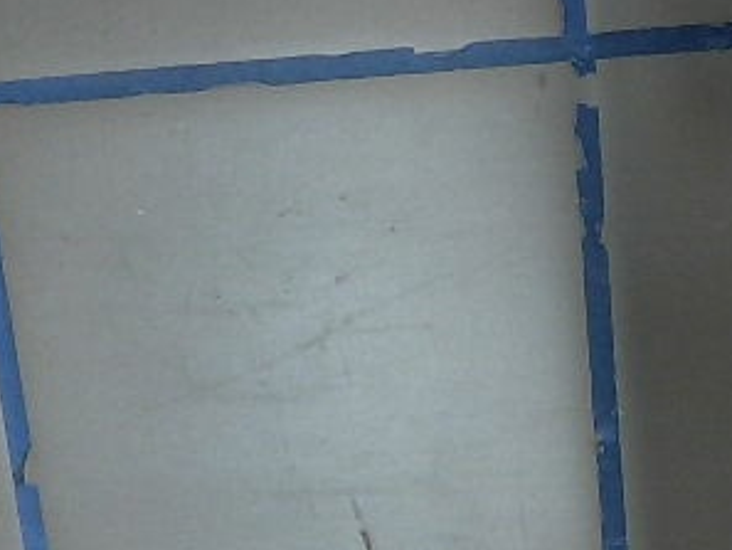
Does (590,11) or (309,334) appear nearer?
(590,11)

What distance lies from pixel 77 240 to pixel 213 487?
11.5 centimetres

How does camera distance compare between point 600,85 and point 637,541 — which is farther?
point 637,541

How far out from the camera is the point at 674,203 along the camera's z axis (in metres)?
0.433

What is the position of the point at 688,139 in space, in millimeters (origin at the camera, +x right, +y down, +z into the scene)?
(124, -52, 427)

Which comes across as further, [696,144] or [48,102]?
[48,102]

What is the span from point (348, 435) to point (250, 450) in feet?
0.136

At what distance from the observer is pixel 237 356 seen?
47.7 cm

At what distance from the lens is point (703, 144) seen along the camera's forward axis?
0.426m

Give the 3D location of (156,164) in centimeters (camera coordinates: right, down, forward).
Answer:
(-8.1, -4.4, 46.4)

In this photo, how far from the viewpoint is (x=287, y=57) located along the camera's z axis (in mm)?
446

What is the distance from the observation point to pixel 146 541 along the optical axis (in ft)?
1.649

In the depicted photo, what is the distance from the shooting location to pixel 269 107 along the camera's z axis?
451mm

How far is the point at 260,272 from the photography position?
467 millimetres

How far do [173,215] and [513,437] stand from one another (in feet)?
0.533

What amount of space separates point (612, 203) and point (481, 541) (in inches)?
5.98

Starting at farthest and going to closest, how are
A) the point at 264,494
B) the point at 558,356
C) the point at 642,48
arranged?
the point at 264,494
the point at 558,356
the point at 642,48

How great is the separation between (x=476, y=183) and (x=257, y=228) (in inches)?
3.50

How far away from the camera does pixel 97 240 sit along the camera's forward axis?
1.559 ft

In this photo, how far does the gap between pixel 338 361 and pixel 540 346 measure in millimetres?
82

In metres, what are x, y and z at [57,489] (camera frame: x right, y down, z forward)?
(-0.126, 0.088, 0.503)

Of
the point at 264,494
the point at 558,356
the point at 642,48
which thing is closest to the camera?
the point at 642,48

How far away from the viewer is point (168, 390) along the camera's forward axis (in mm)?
485
